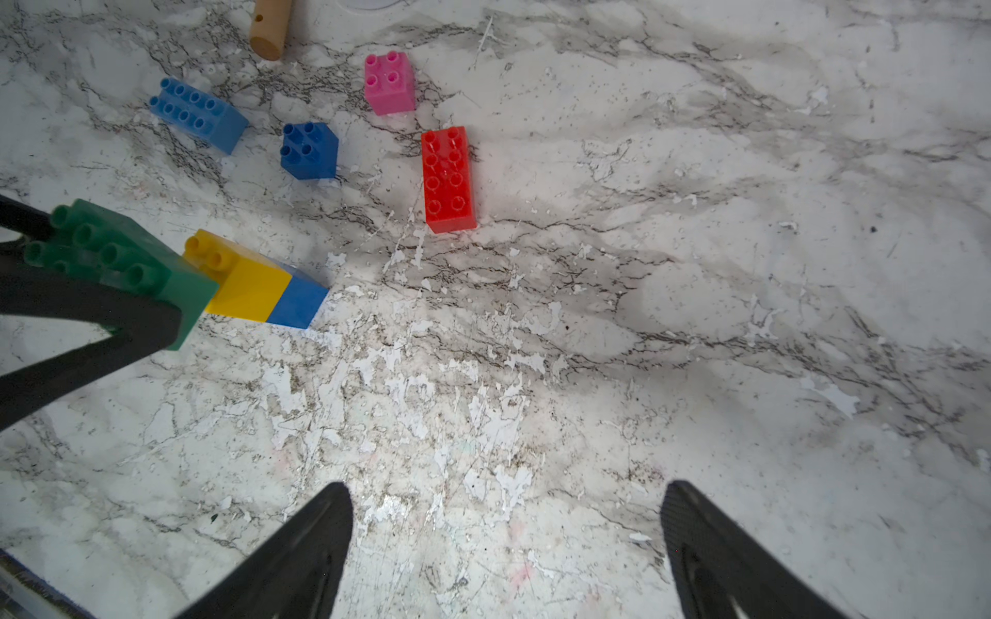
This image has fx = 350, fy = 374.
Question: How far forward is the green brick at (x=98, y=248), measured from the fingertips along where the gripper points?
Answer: 5.9 cm

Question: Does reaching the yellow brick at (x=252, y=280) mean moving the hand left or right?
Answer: left

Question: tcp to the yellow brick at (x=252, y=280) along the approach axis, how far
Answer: 10.6 cm

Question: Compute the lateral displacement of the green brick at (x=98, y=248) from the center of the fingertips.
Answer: left by 14.8 cm

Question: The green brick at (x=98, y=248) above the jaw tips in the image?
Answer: yes

